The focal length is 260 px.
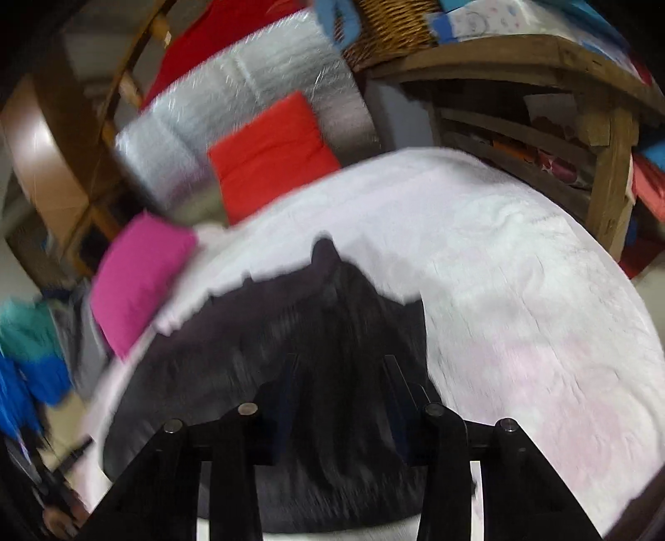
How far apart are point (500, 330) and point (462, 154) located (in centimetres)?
42.2

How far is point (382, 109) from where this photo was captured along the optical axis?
0.762 metres

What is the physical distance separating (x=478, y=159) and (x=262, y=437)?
0.538 metres

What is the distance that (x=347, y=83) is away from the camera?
0.660 m

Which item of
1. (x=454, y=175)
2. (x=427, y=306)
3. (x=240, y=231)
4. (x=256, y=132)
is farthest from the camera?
(x=256, y=132)

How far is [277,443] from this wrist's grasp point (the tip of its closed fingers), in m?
0.061

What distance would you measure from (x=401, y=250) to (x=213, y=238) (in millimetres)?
541

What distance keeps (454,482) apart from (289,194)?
2.200 feet

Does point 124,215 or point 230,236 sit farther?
point 124,215

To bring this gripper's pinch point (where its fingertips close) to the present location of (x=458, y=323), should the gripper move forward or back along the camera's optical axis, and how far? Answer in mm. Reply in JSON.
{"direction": "forward", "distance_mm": 85}

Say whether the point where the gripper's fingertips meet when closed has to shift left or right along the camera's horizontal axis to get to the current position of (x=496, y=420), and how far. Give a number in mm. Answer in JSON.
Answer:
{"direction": "right", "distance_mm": 118}

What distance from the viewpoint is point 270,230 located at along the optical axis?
522mm

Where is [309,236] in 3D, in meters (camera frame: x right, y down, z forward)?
(-0.048, -0.099, 0.434)

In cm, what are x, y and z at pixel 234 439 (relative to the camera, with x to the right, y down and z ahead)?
(-3.1, 4.5, 6.4)

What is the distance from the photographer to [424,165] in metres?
0.450

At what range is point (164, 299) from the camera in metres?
0.561

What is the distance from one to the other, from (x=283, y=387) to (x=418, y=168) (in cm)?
49.0

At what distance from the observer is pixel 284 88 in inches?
26.39

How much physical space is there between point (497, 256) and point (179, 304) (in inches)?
23.47

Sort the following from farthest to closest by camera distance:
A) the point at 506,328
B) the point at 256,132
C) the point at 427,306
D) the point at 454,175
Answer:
the point at 256,132 > the point at 454,175 > the point at 427,306 > the point at 506,328

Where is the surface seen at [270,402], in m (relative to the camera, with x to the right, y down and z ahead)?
(-0.025, 0.041, 0.087)

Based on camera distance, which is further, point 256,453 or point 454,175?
point 454,175

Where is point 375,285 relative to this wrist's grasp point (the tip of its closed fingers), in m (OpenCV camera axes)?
(0.044, -0.045, 0.164)

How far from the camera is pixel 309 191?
1.916 feet

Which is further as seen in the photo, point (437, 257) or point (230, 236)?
point (230, 236)

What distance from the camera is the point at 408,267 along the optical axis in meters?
0.288

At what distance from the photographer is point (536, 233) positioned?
0.229m
